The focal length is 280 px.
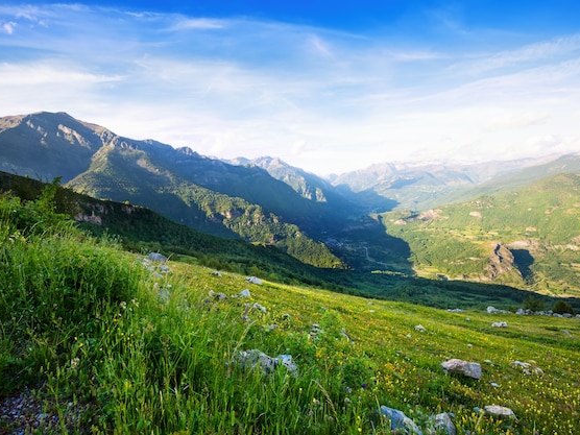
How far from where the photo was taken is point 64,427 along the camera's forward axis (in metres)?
3.00

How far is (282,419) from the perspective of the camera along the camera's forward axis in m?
3.70

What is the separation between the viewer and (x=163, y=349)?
423 centimetres

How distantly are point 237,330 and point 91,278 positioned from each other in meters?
3.18

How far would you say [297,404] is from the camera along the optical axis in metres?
3.94

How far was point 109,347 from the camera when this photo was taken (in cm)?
422

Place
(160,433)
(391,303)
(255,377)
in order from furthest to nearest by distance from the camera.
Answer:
(391,303), (255,377), (160,433)

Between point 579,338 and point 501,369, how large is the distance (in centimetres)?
3907

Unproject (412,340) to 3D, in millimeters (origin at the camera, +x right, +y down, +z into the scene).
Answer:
(6682, 6721, 15248)

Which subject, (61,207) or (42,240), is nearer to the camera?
(42,240)

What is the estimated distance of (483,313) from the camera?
226 ft

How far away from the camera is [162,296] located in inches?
248

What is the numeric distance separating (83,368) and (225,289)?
13.0 metres

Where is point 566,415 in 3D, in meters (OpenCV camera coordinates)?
(7.34, 5.26, 7.33)

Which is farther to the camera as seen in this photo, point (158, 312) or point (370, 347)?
point (370, 347)

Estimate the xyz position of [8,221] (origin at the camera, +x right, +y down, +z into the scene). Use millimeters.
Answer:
(-8915, 151, 9219)

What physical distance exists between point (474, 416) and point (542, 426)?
7.54ft

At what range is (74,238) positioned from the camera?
7.76 meters

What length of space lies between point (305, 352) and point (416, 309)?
41.5 meters

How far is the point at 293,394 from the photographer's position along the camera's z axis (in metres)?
4.17

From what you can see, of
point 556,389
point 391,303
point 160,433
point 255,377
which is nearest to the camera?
point 160,433

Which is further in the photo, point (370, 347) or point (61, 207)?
point (61, 207)

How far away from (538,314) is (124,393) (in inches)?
3689
